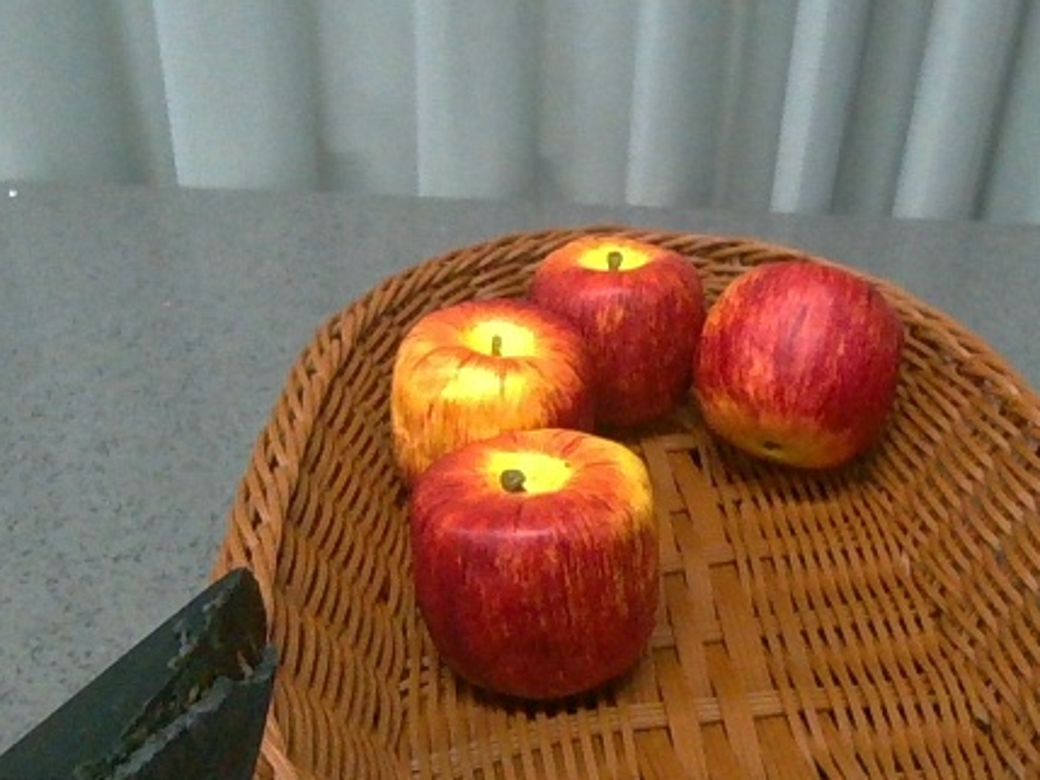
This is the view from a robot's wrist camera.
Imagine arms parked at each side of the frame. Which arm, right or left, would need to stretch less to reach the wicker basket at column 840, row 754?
right
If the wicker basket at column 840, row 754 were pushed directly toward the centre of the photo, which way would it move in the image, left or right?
left
